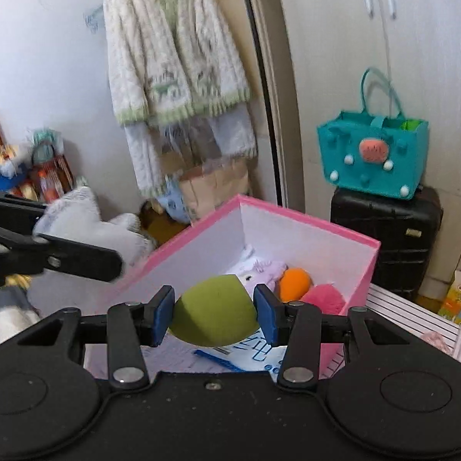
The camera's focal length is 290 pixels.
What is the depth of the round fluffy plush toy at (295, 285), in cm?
36.9
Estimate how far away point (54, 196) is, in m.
1.168
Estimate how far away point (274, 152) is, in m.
0.889
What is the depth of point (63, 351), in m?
0.063
